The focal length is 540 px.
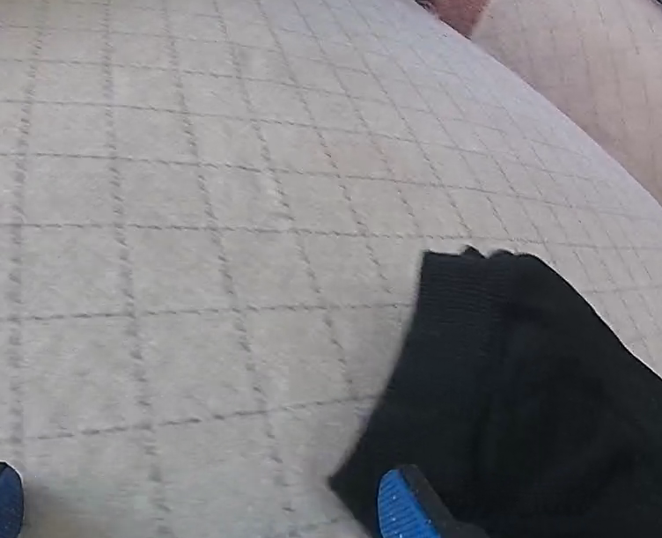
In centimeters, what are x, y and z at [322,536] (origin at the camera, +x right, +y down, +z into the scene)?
(0.0, 7.0, 13.1)

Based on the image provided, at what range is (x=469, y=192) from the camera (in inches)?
11.65

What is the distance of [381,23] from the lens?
43.6 centimetres

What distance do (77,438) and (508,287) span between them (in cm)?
14.0

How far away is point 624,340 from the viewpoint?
11.43 inches

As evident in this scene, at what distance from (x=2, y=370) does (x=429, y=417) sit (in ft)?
0.381

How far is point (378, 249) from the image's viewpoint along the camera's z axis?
224 mm

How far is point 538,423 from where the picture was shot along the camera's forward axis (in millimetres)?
160

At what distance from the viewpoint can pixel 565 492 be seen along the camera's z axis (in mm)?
156

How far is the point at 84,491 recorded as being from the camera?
4.30 inches

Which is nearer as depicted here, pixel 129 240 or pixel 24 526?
pixel 24 526

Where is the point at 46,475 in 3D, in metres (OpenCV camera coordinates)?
(-0.065, 0.048, 0.107)

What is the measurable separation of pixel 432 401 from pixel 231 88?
0.182 m

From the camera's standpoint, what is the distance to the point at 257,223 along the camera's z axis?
199mm

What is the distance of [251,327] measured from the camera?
16.5cm

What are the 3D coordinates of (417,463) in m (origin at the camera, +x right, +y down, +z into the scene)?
(0.025, 0.051, 0.138)

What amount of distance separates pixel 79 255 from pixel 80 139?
0.193 ft

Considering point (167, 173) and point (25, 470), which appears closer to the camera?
point (25, 470)

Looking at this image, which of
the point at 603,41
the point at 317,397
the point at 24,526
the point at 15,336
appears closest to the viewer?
the point at 24,526

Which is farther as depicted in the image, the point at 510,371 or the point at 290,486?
the point at 510,371

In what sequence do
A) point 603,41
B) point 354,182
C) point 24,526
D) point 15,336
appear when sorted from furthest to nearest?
point 603,41 → point 354,182 → point 15,336 → point 24,526

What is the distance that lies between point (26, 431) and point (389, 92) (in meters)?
0.293

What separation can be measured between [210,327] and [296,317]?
0.031 metres
